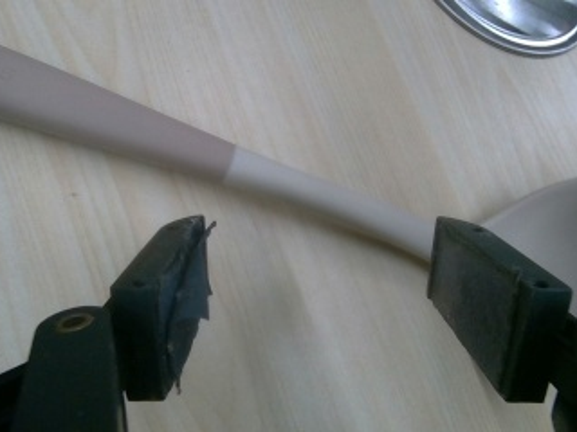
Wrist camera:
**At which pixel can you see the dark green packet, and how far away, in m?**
There isn't a dark green packet in this view.

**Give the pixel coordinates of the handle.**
(x=125, y=126)

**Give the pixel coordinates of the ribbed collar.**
I can't tell, because I don't see any ribbed collar.

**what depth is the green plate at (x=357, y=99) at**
This photo doesn't show any green plate.

